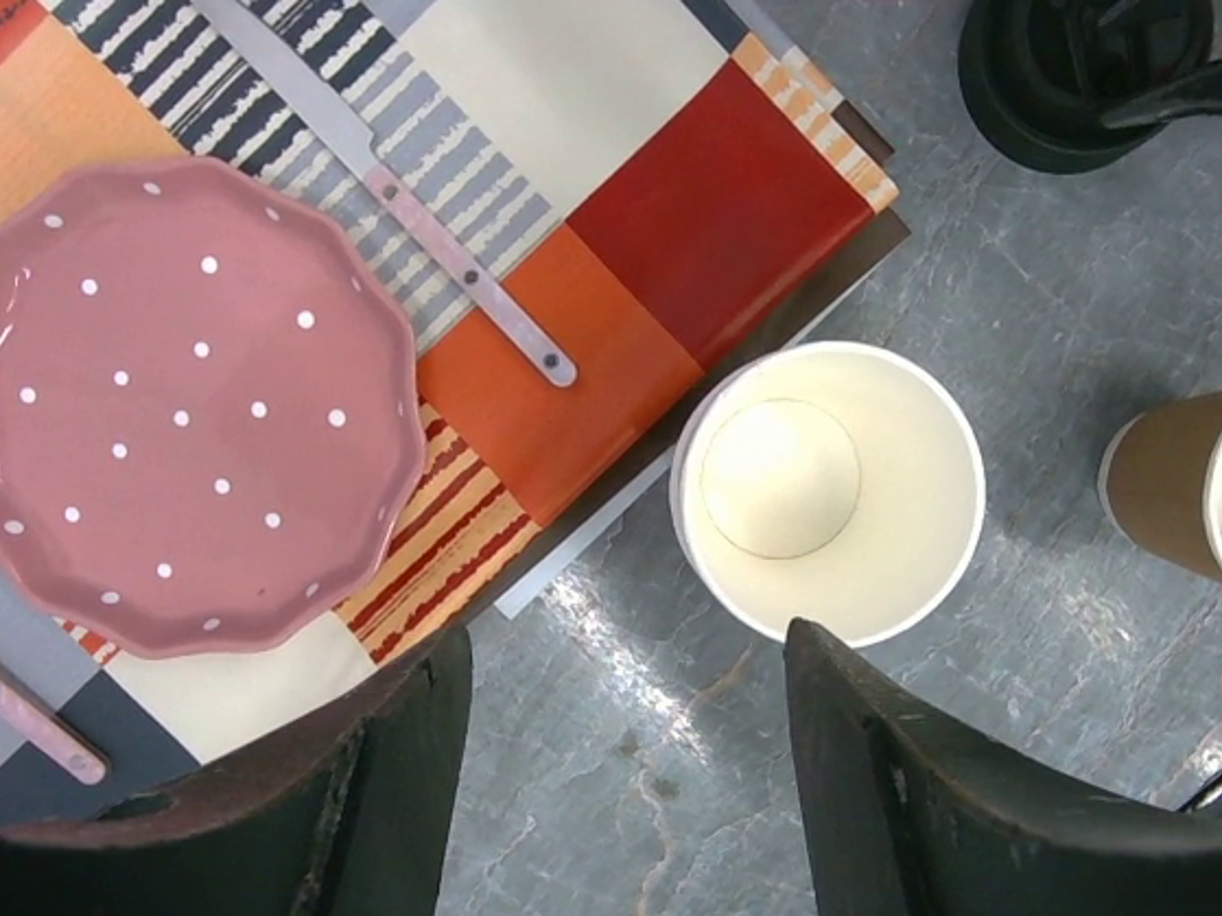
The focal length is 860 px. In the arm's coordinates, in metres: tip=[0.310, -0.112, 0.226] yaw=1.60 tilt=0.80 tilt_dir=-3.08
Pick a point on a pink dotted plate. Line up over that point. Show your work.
Pink dotted plate: pixel (173, 359)
Spot straight below the gripper: (649, 531)
Offset right in the image ~ -0.193 m
Offset up in the image ~ 0.072 m
Image right, in the arm's axes = (cos(yaw), sin(yaw)) = (cos(1.60), sin(1.60)) = (-0.029, 1.000)
Image up, in the arm's axes = (-sin(yaw), cos(yaw)) = (-1.000, -0.029)
Move = offset right * image right + offset up * image up = -0.193 * (-0.029, 1.000) + 0.072 * (-1.000, -0.029) = (-0.066, -0.195) m
Target = tip + move = (0.310, -0.112) + (-0.066, -0.195) = (0.244, -0.307) m
Length of the move = sqrt((-0.066)**2 + (-0.195)**2) = 0.206 m
Lined up already (within 0.02 m)? 0.206 >= 0.02, so no
